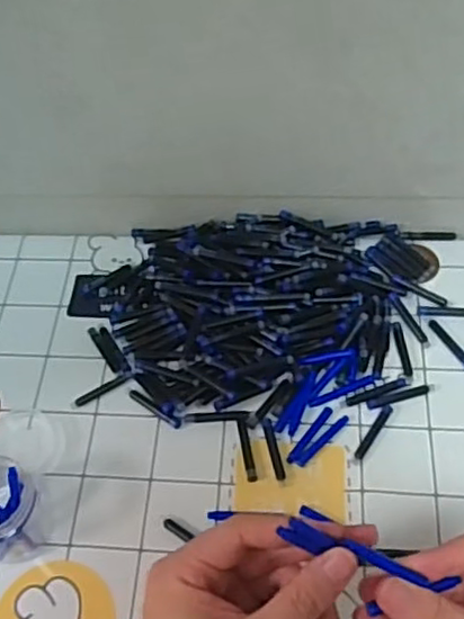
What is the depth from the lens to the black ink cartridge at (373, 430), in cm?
50.5
